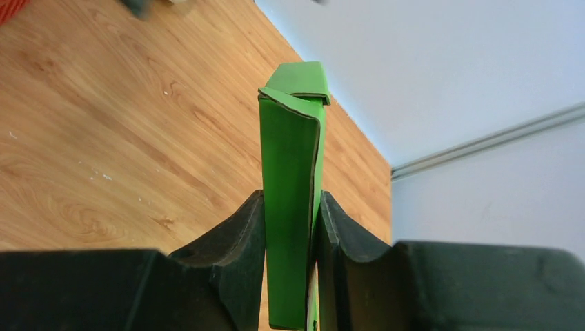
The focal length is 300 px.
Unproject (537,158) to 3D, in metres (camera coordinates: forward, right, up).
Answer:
(0.666, 0.565, 0.013)

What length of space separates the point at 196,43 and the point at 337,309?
1.535ft

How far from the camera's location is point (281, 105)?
0.10 meters

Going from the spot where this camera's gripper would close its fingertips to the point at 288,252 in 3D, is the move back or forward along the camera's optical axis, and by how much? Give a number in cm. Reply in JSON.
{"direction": "back", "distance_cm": 3.2}

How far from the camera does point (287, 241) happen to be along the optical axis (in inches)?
4.59

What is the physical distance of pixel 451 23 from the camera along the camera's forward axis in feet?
1.95

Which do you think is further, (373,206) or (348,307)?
(373,206)

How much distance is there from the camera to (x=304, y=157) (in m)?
0.10

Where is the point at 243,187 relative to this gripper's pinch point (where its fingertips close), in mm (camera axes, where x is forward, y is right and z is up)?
(277, -60, -17)

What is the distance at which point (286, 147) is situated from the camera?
104 millimetres

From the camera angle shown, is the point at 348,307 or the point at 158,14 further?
the point at 158,14

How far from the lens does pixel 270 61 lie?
0.59 m

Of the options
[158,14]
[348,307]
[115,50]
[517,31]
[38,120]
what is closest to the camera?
[348,307]

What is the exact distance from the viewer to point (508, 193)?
25.97 inches

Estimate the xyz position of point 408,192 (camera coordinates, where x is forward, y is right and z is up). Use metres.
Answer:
(0.852, 0.342, -0.081)

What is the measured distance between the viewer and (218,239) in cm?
8.6

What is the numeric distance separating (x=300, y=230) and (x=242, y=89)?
0.42 metres

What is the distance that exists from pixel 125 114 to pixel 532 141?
2.779ft

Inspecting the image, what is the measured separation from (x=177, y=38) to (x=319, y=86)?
15.22 inches

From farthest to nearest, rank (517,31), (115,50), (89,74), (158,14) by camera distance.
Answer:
(517,31) → (158,14) → (115,50) → (89,74)

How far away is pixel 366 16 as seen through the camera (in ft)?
2.03

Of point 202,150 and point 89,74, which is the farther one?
point 202,150

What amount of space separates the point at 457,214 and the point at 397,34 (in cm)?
44.3

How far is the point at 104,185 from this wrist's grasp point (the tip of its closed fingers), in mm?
226

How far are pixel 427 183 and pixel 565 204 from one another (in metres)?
0.29

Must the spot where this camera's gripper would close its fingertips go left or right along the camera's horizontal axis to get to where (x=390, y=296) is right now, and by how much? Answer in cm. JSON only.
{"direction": "right", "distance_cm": 2.0}

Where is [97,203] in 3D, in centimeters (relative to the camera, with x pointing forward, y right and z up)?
(28.1, -18.4, -3.8)
